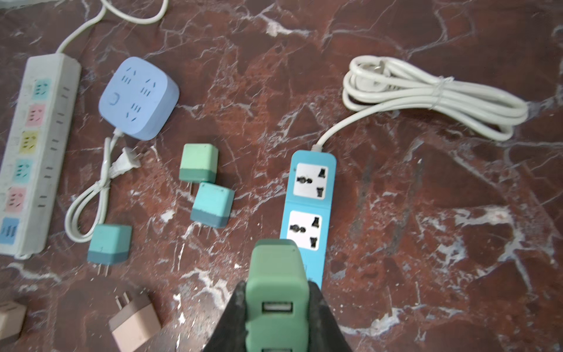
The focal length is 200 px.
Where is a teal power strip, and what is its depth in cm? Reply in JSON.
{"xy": [305, 221], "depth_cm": 21.1}
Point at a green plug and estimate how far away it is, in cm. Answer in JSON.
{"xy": [276, 285], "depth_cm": 8.0}
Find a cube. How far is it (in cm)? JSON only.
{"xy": [214, 198], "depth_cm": 23.9}
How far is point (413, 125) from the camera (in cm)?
23.4
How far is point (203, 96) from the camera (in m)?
0.30
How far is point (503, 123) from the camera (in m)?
0.19
